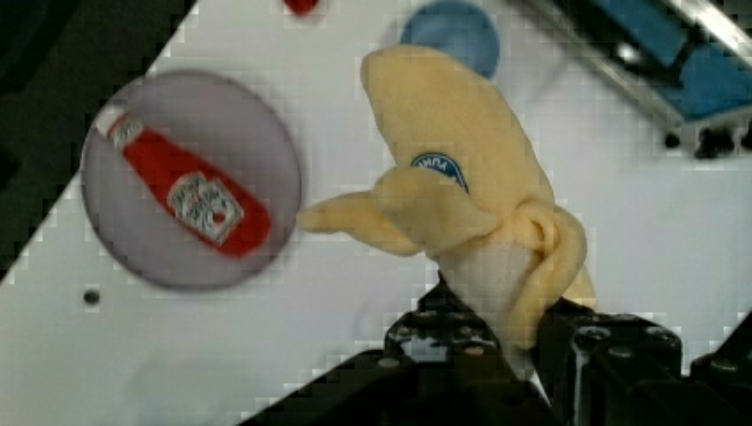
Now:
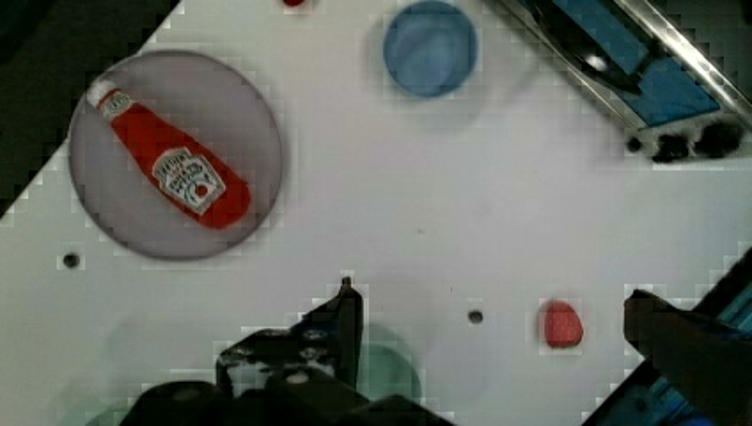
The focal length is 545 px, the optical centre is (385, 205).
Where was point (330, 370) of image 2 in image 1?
on the gripper
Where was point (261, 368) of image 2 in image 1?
on the gripper
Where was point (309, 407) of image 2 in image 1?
on the gripper
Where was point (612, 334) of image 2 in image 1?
hidden
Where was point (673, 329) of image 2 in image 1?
on the gripper
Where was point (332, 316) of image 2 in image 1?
on the gripper
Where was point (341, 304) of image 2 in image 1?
on the gripper
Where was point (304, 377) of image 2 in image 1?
on the gripper
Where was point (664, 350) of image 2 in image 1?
on the gripper
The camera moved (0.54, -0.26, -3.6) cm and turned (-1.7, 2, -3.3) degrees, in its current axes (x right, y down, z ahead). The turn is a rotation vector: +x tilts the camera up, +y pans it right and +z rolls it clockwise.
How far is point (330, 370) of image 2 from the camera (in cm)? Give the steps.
Match in image 1: it moves with the camera, so can't triangulate
Depth ≈ 10.8 cm
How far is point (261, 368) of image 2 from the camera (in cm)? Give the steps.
Match in image 1: it moves with the camera, so can't triangulate
Depth ≈ 10.3 cm
